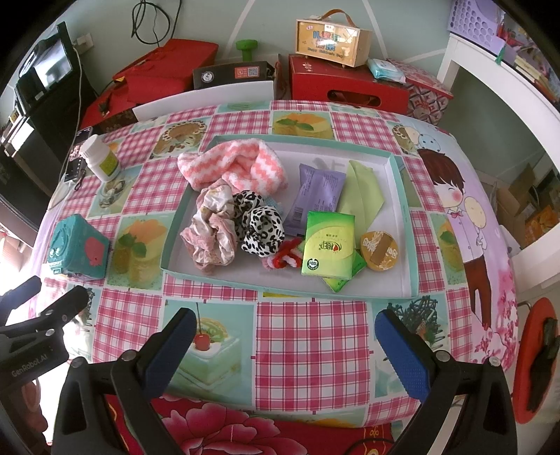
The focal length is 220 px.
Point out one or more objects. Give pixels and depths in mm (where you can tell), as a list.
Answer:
- green tissue pack [329,245]: 198 mm
- purple packet [317,193]: 257 mm
- small red-and-white hair tie [285,259]
- flowered cushion [224,431]
- pink floral scrunchie [210,231]: 211 mm
- shallow white tray [350,291]: 231 mm

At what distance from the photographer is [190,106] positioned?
0.431 m

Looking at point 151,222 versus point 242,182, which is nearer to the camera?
point 242,182

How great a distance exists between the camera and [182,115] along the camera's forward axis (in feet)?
1.284

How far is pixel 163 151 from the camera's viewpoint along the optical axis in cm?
34.7

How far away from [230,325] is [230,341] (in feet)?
0.058

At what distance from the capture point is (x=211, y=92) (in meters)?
0.406

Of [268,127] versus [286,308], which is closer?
[286,308]

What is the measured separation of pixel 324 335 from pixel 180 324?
0.552 ft

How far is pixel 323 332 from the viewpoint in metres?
0.215

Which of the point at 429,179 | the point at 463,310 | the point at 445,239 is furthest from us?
the point at 429,179

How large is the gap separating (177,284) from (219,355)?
0.333ft

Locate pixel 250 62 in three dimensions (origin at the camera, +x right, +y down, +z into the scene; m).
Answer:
(-0.080, -0.434, 0.365)

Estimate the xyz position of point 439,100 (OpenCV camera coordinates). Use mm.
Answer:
(502, -471, 433)

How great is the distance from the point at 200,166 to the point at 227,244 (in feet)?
0.400

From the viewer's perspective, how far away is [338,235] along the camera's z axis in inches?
7.86

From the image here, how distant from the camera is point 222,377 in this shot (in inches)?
7.56

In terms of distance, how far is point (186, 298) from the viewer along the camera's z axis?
0.234 meters
